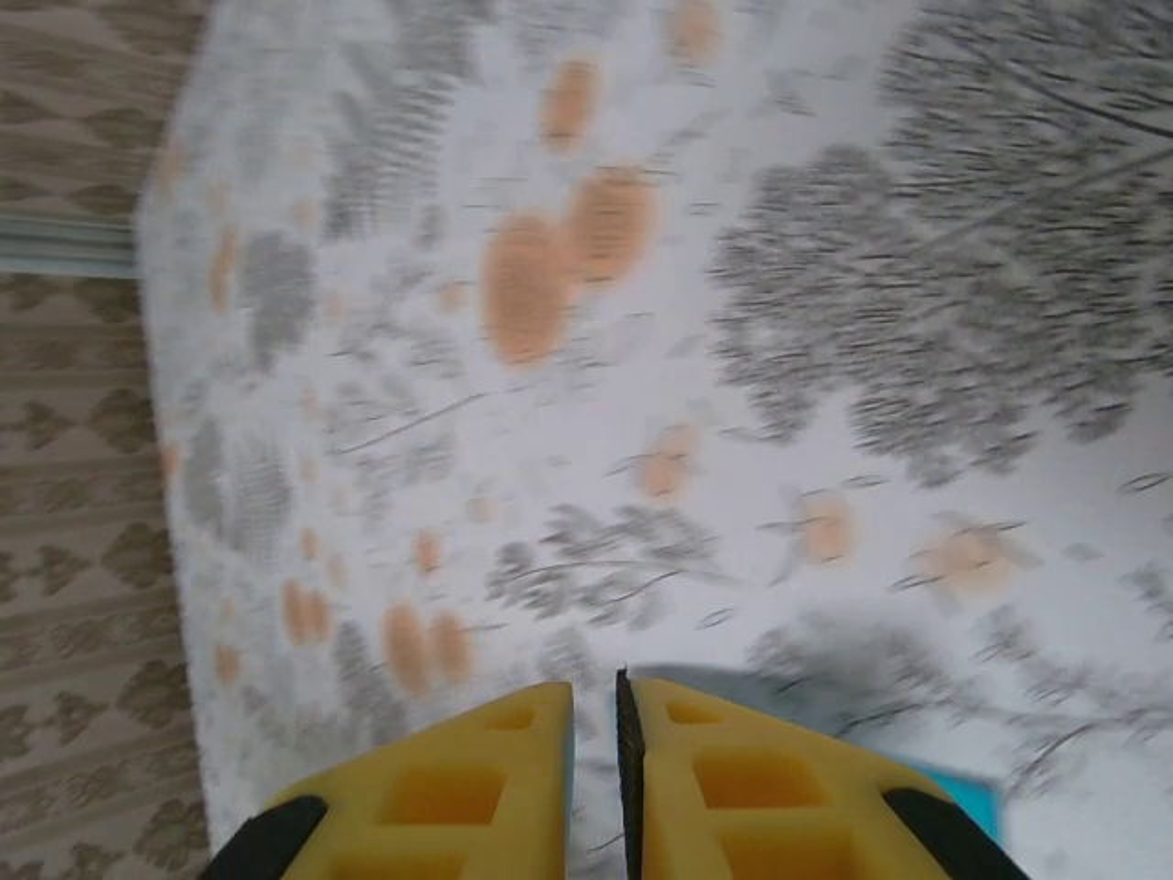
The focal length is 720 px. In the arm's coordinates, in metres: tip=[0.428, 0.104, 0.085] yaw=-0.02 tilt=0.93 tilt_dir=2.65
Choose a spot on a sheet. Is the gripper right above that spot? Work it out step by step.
Sheet: pixel (719, 340)
Going straight down, the gripper lands at: (884, 601)
Offset right in the image ≈ -0.040 m
Offset up in the image ≈ 0.053 m
Image right, in the arm's axes = (cos(yaw), sin(yaw)) = (cos(-0.02), sin(-0.02)) = (1.000, -0.020)
Image up, in the arm's axes = (-sin(yaw), cos(yaw)) = (0.020, 1.000)
Move = offset right × image right + offset up × image up = -0.040 × (1.000, -0.020) + 0.053 × (0.020, 1.000) = (-0.039, 0.054) m
Target = tip + move = (0.428, 0.104) + (-0.039, 0.054) = (0.389, 0.158) m
Length of the move = √((-0.039)² + 0.054²) = 0.067 m
Lined up (within 0.02 m)? 0.067 ≥ 0.02, so no
